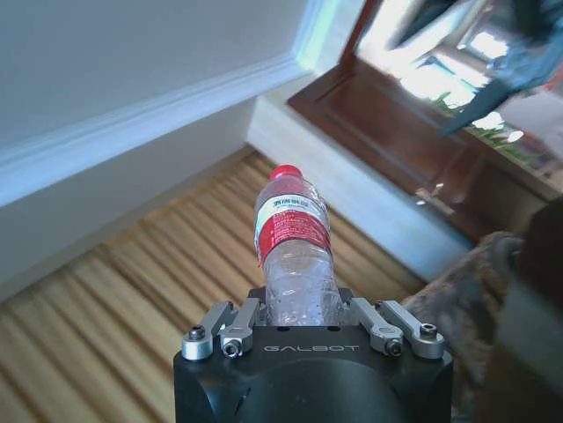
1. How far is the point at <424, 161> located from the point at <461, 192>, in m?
Straight line: 0.228m.
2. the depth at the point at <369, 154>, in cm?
Roughly 176.0cm from the viewpoint.
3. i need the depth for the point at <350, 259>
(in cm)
220.1cm.
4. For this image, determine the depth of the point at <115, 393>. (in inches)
Maybe 59.3in.
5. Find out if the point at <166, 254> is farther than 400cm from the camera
no
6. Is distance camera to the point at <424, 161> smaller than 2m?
yes
